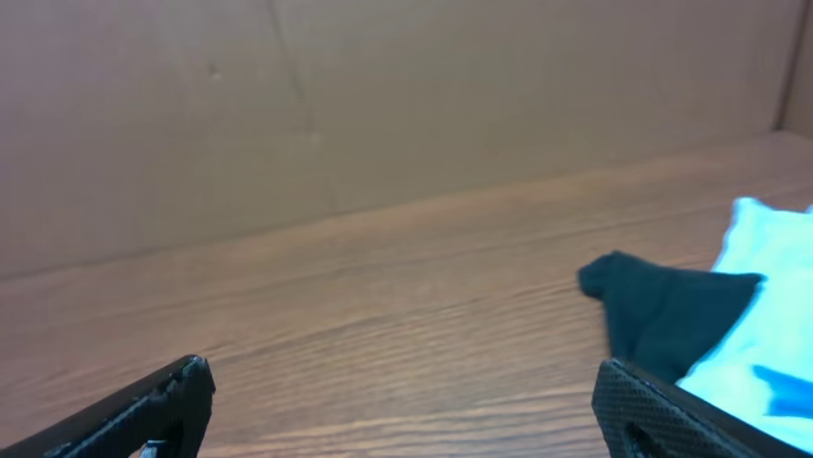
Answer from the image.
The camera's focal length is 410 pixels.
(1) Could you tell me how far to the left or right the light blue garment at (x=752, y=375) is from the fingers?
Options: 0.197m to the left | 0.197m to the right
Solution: 0.197m to the right
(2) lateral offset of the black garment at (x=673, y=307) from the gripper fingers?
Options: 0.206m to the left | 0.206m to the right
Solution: 0.206m to the right
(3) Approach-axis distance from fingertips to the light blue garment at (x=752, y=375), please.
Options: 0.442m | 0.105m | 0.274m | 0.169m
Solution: 0.105m
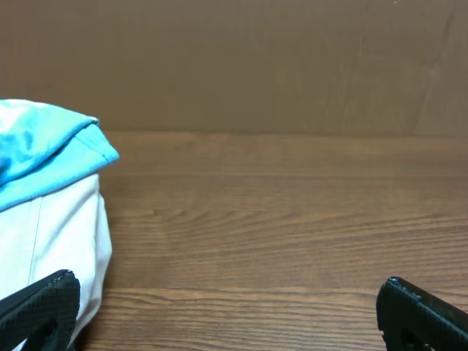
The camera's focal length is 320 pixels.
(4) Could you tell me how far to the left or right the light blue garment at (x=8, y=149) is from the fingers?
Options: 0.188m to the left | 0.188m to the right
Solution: 0.188m to the left
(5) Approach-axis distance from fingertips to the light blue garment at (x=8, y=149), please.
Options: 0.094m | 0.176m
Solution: 0.176m
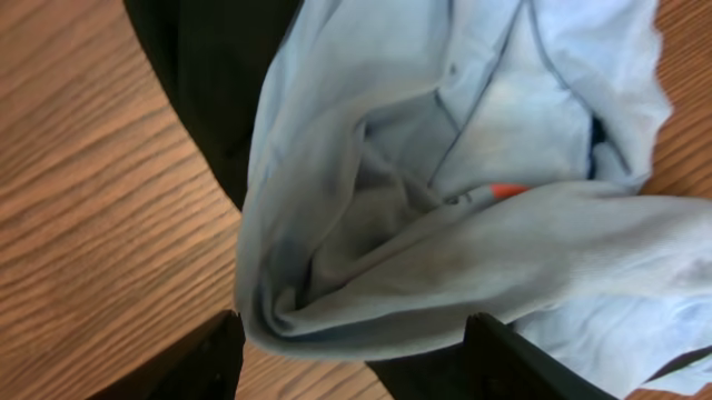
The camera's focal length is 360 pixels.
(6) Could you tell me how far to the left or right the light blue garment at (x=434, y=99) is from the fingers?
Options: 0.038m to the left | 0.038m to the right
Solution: 0.038m to the right
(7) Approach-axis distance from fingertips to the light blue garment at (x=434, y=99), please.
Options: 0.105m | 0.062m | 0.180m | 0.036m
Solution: 0.105m
